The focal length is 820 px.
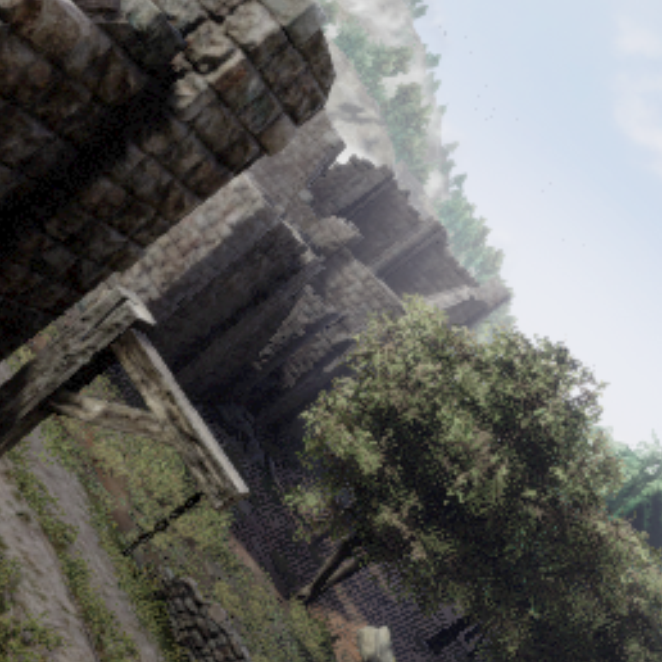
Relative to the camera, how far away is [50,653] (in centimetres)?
1026

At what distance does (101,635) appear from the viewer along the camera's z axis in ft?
38.5

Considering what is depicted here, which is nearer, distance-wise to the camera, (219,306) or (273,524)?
(219,306)

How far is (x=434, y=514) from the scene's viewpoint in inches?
756

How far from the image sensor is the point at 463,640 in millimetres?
48257

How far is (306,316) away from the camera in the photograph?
29.2m

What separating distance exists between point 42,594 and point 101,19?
8382mm

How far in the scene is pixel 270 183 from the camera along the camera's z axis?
41.6m

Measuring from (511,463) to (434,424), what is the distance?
7.10 feet

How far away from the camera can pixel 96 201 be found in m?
6.47

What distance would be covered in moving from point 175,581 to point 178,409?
404 inches

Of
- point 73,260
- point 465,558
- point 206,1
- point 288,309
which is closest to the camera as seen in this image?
point 206,1

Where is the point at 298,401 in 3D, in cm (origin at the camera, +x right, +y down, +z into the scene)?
(-176, 313, 3849)

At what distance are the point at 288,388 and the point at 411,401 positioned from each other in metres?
14.4

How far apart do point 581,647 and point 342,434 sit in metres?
10.9

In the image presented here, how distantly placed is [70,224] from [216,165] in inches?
55.9

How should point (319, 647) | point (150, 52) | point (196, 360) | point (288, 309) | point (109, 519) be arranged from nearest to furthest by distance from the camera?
point (150, 52)
point (109, 519)
point (319, 647)
point (196, 360)
point (288, 309)

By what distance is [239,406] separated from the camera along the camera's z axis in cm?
3160

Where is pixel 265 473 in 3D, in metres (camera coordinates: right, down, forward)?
(-2.64, 5.17, 30.89)

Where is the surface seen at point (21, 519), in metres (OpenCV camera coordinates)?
(-4.65, 2.81, 11.85)

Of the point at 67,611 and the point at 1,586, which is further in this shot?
the point at 67,611

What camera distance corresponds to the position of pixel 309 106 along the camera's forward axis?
23.8 ft

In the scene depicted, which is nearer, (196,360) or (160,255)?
(160,255)
